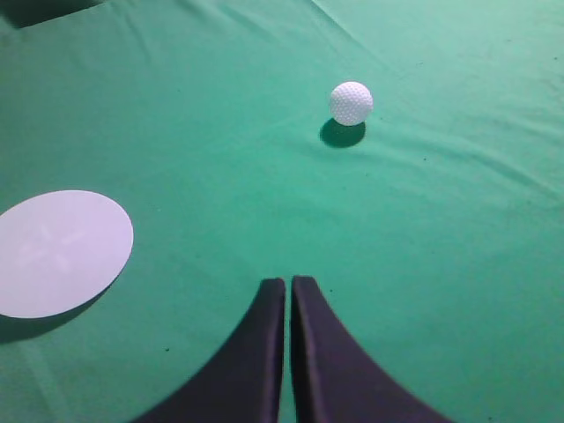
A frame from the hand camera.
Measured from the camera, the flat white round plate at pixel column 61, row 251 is 34.1 cm away.
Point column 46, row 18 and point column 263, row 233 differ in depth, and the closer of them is point column 263, row 233.
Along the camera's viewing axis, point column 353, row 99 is 38.1 cm out.
